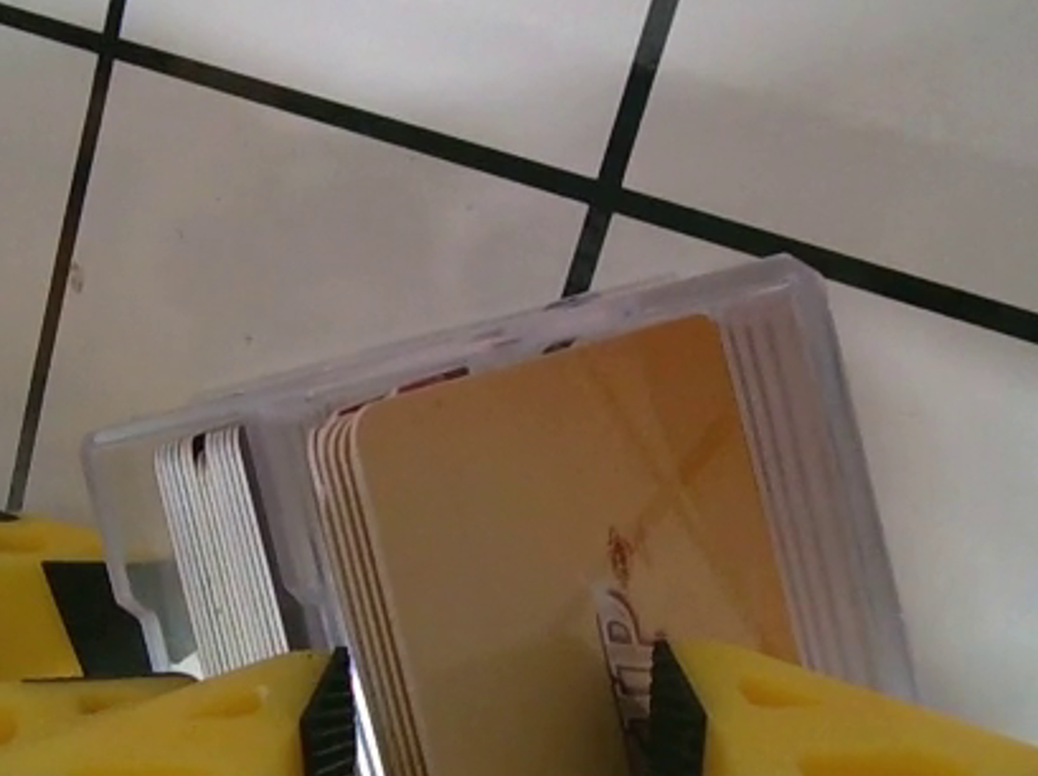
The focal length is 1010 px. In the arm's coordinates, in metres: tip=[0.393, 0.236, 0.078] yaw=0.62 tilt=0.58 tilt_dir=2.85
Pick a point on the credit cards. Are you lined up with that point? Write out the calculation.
Credit cards: pixel (557, 521)
Where the gripper would land: (498, 700)
Error right in the image ≈ 0.004 m
Error up in the image ≈ 0.016 m
Image right, in the arm's axes = (cos(yaw), sin(yaw)) = (cos(0.62), sin(0.62)) = (0.814, 0.581)
Image up, in the arm's axes = (-sin(yaw), cos(yaw)) = (-0.581, 0.814)
Move = error right × image right + error up × image up = 0.004 × (0.814, 0.581) + 0.016 × (-0.581, 0.814) = (-0.006, 0.015) m
New position = tip + move = (0.393, 0.236) + (-0.006, 0.015) = (0.387, 0.251) m
Distance to move = √((-0.006)² + 0.015²) = 0.016 m
Lined up (within 0.02 m)? 0.016 < 0.02, so yes
